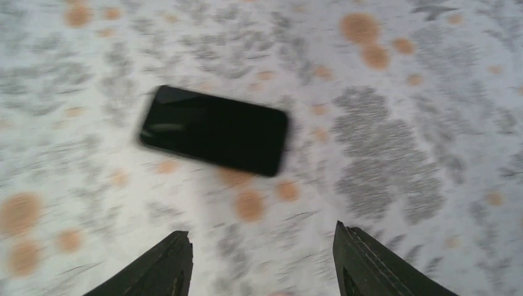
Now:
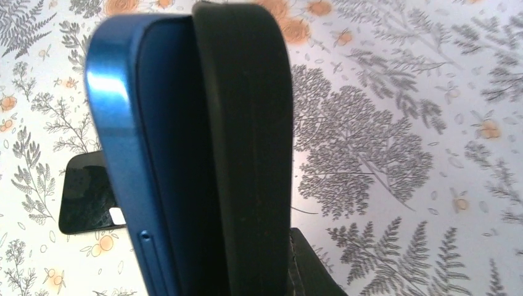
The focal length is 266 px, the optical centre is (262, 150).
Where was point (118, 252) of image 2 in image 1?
[174, 178]
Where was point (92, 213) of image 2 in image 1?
[163, 138]
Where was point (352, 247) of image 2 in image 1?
hidden
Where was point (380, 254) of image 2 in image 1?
hidden
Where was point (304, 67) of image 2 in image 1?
[373, 90]
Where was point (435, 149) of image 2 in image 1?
[449, 196]
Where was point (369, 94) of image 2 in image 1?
[416, 133]
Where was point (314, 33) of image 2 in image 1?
[391, 65]
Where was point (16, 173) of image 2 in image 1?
[102, 78]
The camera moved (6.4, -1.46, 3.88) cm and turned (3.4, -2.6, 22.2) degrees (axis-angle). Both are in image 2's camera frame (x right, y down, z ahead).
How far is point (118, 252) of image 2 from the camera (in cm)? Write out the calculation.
Same point in image 1: (174, 178)
Lens distortion: small
Corrected for the turn = (174, 178) rotated by (-3.4, 2.6, -22.2) degrees = (206, 222)
Parallax in x = 206 - 118 = 88 px
Pixels from centre = 206 - 262 = -56 px
Depth = (focal length * move right - pixels from centre * move ahead) / parallax = (266 * 6.4 - (-56) * 3.88) / 88 = (1702.4 - (-217.28)) / 88 = 1919.68 / 88 = 21.8 cm
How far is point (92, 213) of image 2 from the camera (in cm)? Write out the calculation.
Same point in image 1: (163, 138)
Lens distortion: small
Corrected for the turn = (163, 138) rotated by (-3.4, 2.6, -22.2) degrees = (182, 189)
Parallax in x = 182 - 92 = 90 px
Pixels from centre = 182 - 262 = -80 px
Depth = (focal length * move right - pixels from centre * move ahead) / parallax = (266 * 6.4 - (-80) * 3.88) / 90 = (1702.4 - (-310.4)) / 90 = 2012.8 / 90 = 22.4 cm
